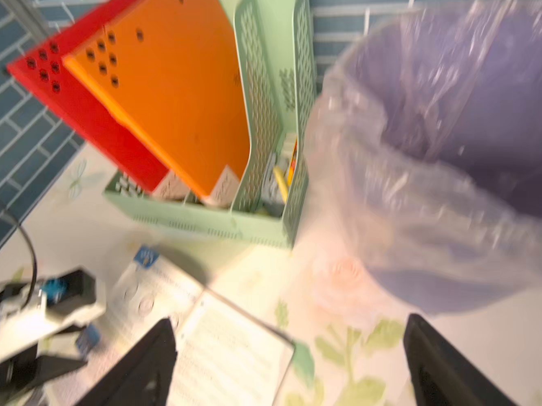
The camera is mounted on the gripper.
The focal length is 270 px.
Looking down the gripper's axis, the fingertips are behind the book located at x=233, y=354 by 167 mm.
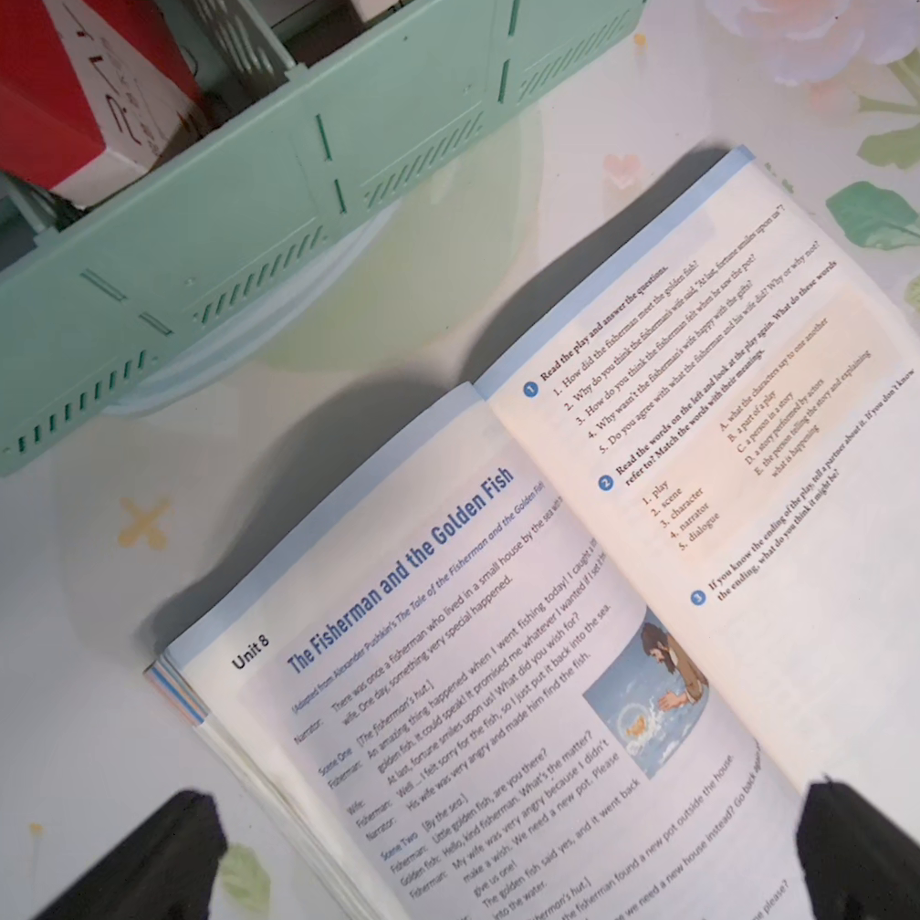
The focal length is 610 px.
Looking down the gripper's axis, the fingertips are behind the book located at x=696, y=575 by 141 mm.
